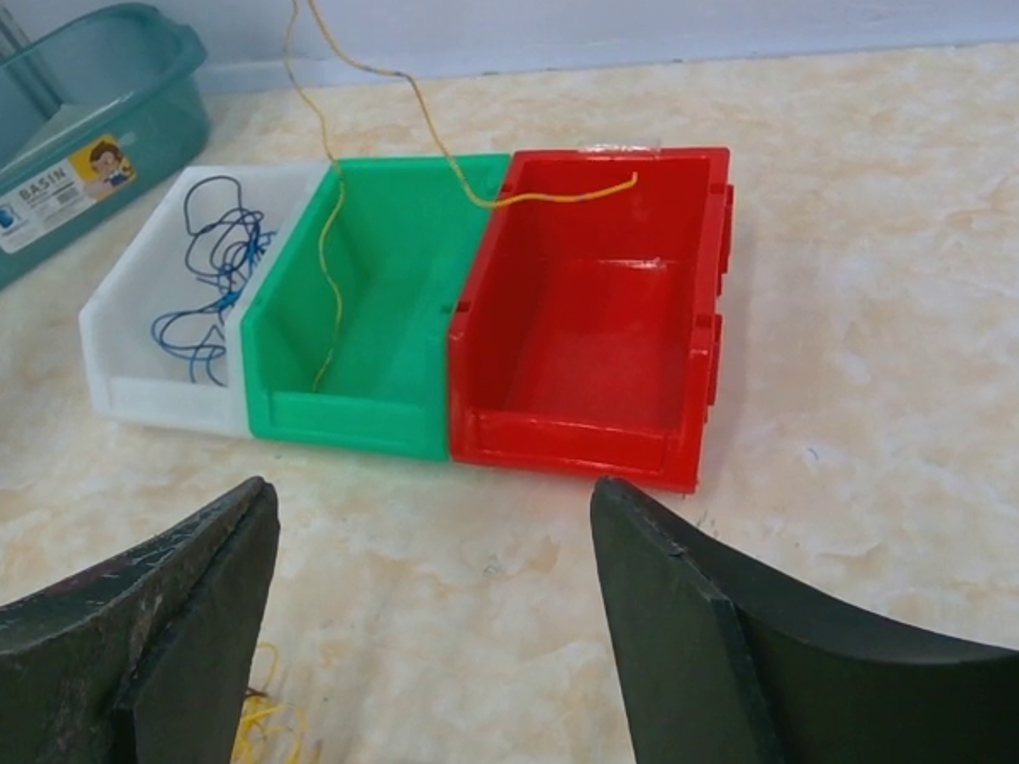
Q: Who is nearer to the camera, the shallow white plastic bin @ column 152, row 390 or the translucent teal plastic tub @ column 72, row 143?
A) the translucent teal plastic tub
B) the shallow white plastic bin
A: B) the shallow white plastic bin
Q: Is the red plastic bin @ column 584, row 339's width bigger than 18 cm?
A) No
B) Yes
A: A) No
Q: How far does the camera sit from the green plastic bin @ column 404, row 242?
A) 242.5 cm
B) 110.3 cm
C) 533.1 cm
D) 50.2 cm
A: D) 50.2 cm
